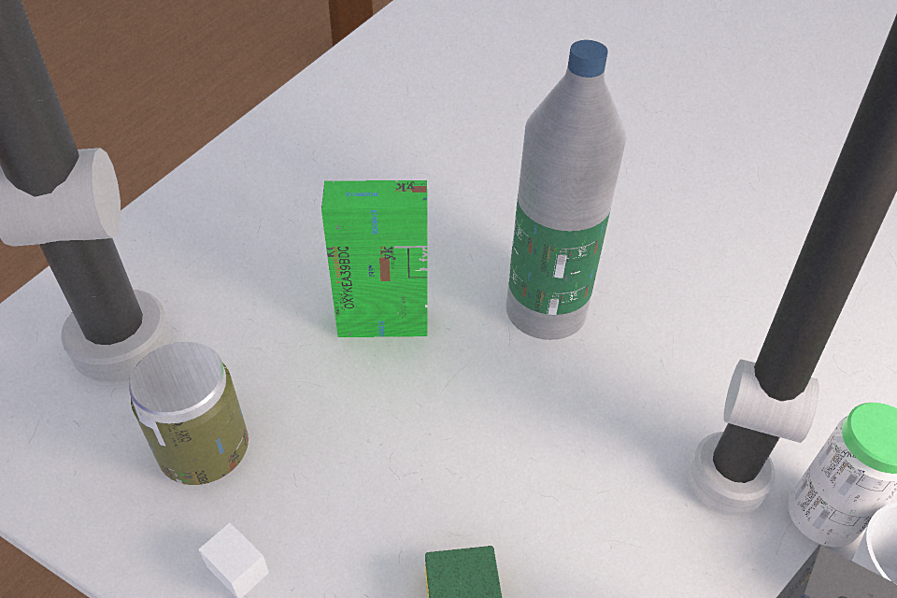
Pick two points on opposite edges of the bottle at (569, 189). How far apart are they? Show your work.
True size ≈ 8.4 cm
Endpoints: (520, 179), (612, 199)
Size in the image = √((612 − 520)² + (199 − 179)²) = 94 px
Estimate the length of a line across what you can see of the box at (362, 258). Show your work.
True size ≈ 9.3 cm
Endpoints: (328, 258), (427, 258)
Size in the image = 427 − 328 = 99 px
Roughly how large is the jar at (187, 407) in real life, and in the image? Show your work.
True size ≈ 12.9 cm
Endpoints: (159, 347), (221, 477)
Size in the image = √((221 − 159)² + (477 − 347)²) = 144 px
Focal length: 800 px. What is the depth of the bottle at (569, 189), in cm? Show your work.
Depth = focal length × true size / size in the image = 800 × 8.4 / 94 = 71.5 cm
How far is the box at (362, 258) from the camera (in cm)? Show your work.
Depth = focal length × true size / size in the image = 800 × 9.3 / 99 = 75.2 cm
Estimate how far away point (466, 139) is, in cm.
107.1
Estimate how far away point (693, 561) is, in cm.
68.0
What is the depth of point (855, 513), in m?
0.64
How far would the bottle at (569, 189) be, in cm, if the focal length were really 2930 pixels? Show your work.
Depth = focal length × true size / size in the image = 2930 × 8.4 / 94 = 261.8 cm
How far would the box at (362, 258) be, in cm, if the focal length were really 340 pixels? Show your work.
Depth = focal length × true size / size in the image = 340 × 9.3 / 99 = 31.9 cm
